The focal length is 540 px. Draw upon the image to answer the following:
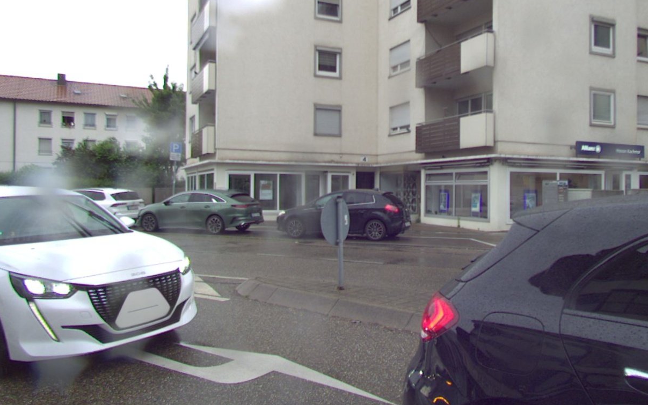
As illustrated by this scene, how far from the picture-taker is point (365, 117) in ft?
87.1

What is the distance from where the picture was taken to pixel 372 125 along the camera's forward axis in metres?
26.7

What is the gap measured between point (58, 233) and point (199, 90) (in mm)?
24392

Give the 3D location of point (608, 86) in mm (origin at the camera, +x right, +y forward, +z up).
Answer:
(11279, 20388, 4466)

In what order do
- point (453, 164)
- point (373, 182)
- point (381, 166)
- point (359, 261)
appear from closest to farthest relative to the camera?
point (359, 261)
point (453, 164)
point (381, 166)
point (373, 182)

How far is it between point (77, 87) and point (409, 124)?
148 feet

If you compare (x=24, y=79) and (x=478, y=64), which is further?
(x=24, y=79)

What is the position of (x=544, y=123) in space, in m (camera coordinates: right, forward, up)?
(8.14, 19.17, 2.83)

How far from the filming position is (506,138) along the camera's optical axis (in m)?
18.5

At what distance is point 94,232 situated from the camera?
4.89 meters

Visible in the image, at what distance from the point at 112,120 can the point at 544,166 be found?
46816 mm

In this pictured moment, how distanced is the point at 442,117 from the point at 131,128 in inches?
1634

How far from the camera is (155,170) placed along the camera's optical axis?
39.3 metres

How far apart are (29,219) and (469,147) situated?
15.5m

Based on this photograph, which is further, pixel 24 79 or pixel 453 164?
pixel 24 79

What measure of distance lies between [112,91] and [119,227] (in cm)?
5789

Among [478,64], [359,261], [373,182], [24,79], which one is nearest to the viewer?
[359,261]

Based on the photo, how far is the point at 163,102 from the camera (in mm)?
38550

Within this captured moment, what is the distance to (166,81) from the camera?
38.6 metres

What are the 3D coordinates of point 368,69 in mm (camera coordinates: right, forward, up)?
(2246, 26545, 6494)

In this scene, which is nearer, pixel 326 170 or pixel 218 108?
pixel 218 108

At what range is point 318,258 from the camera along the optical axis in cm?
1160

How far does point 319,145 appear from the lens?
84.0ft
